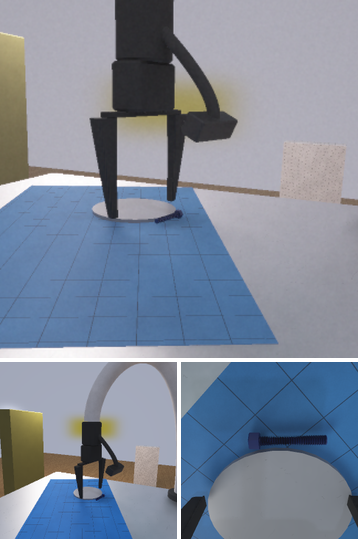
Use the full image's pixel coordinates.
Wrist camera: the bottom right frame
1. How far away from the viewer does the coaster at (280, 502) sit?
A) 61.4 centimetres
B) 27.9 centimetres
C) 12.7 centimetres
C
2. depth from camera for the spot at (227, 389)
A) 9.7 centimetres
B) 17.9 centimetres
A
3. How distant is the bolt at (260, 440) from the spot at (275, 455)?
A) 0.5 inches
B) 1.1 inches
A
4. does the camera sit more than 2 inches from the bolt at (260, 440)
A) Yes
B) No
A
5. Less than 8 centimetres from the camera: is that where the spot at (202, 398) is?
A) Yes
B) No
B
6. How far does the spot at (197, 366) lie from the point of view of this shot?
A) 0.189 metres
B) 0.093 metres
B
